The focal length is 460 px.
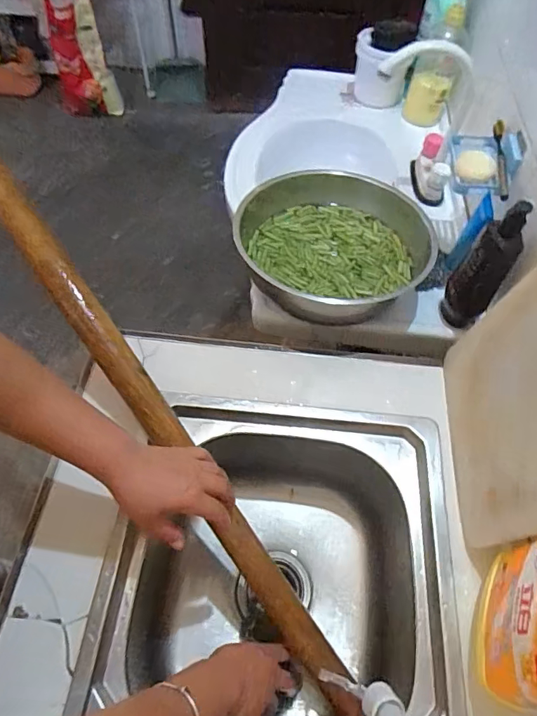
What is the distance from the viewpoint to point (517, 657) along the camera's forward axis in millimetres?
379

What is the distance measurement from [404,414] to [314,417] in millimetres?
126

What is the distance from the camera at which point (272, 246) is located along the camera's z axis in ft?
2.527

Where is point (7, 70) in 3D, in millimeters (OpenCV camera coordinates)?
(-1184, -1306, 2198)

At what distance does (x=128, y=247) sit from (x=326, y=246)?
4.475 feet

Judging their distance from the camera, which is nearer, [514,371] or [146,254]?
[514,371]

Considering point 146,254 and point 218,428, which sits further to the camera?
point 146,254

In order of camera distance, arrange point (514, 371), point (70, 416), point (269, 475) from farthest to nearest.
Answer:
point (269, 475) > point (514, 371) > point (70, 416)

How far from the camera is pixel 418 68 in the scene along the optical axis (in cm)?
97.4

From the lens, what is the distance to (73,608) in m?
0.494

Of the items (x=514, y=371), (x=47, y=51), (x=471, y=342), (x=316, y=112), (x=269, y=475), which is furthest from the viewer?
(x=47, y=51)

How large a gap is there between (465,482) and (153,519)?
0.382 meters

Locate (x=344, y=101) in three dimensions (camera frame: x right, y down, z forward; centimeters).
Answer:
(18.5, -61.3, 111.1)

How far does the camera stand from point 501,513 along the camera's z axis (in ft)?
1.583

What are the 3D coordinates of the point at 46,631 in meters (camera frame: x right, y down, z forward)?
(-0.231, 0.285, 0.481)

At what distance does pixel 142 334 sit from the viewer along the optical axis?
2.281 feet

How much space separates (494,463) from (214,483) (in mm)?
331

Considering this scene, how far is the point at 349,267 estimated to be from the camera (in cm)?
74.5

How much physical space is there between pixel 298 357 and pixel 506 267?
1.054 feet

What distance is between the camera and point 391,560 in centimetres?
66.6

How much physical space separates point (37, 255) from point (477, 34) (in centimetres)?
93.6

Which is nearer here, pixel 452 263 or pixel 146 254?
pixel 452 263

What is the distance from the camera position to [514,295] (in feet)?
1.798
